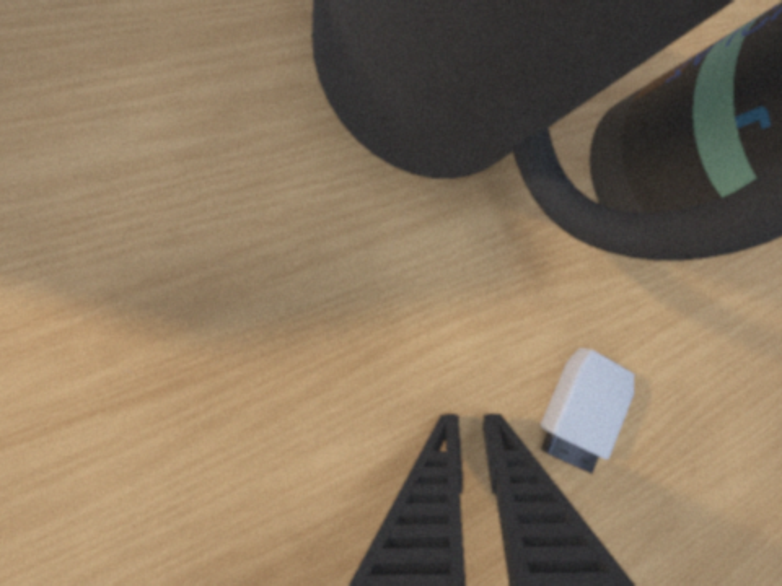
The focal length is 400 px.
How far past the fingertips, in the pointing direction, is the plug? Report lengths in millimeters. 8
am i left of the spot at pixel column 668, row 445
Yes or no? Yes.
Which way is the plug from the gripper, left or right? right
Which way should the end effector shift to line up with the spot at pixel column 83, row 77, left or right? left
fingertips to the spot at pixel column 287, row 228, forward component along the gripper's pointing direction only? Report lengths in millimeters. 13
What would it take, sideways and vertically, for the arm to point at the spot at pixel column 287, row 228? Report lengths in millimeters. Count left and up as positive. 49, 55
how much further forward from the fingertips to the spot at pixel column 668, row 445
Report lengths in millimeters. 19
